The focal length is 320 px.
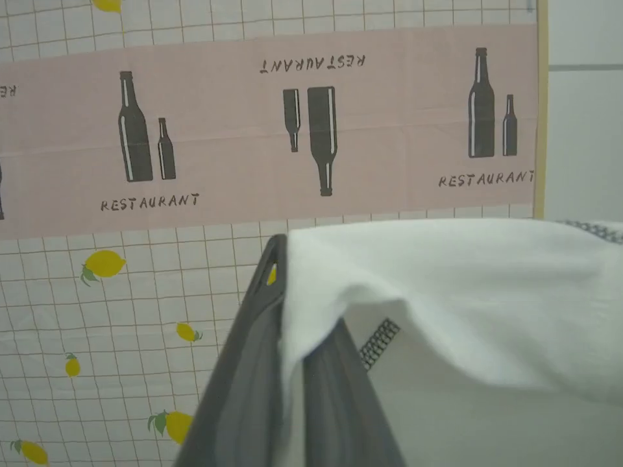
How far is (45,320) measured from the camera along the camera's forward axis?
53.6cm

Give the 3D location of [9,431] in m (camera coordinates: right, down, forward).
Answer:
(-0.622, 0.415, 0.571)

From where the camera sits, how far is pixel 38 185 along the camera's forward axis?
48.9 cm

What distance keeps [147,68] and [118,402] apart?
0.62 meters

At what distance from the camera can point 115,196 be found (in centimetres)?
50.9

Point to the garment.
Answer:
[479,291]

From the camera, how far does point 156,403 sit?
1.945 feet

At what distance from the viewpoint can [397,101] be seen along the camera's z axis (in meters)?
0.54

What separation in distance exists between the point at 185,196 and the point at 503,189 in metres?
0.55

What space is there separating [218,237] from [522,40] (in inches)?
24.14

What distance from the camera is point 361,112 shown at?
53.3 cm

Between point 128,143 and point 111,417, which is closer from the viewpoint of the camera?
point 128,143

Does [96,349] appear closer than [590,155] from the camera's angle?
Yes

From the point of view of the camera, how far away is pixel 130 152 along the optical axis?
498 mm

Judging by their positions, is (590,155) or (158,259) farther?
(590,155)

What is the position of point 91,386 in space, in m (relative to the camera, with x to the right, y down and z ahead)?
(-0.429, 0.302, 0.572)

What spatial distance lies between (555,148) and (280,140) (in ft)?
1.67

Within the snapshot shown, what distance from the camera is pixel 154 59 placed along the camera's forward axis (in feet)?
1.56
